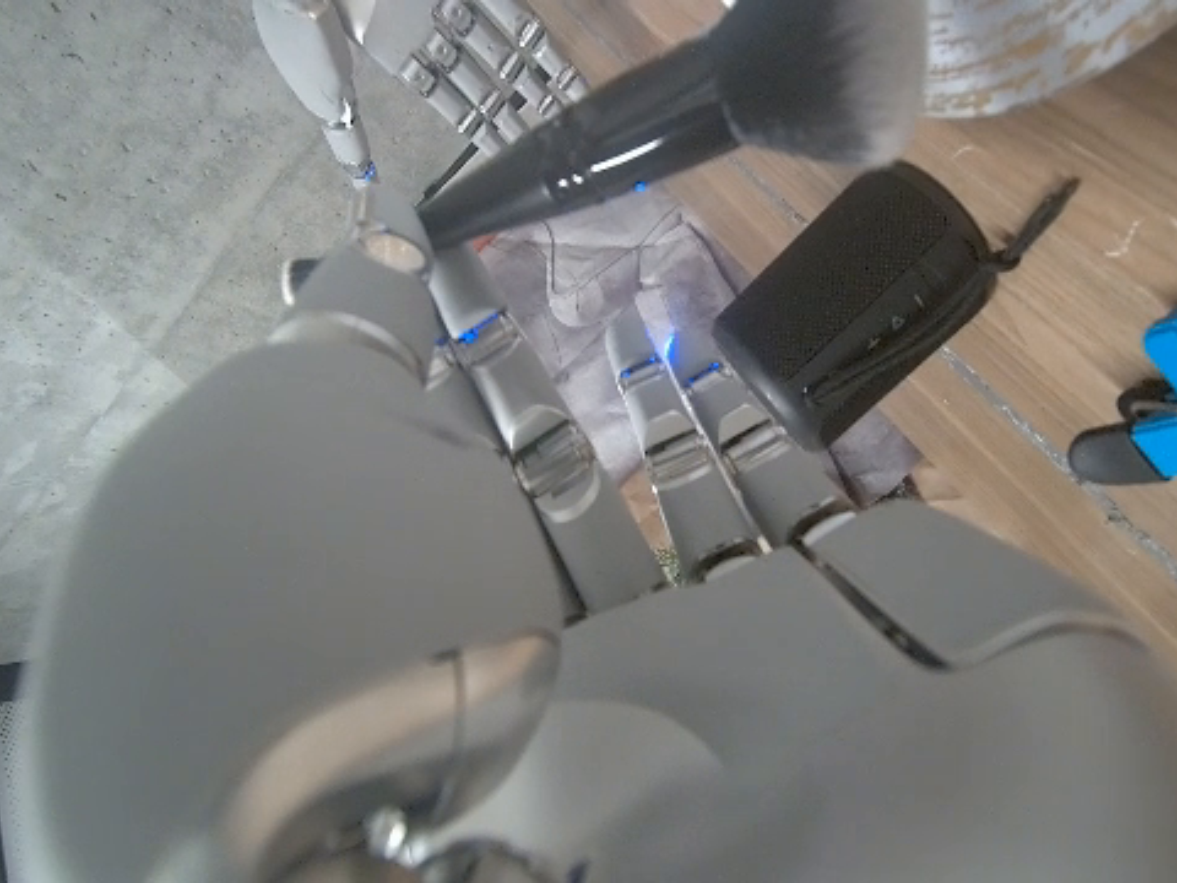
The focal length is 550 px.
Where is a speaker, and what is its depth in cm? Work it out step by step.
Location: (876, 283)
Edges: (830, 204), (954, 329)
Size in the image = sqrt((954 - 830)^2 + (329 - 204)^2) = 176 px
Physical size ≈ 7.2 cm
Depth = focal length * physical size / size in the image = 550 * 7.2 / 176 = 22.5 cm
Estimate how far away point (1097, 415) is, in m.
0.237
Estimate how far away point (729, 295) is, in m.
0.680
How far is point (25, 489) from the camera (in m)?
0.911
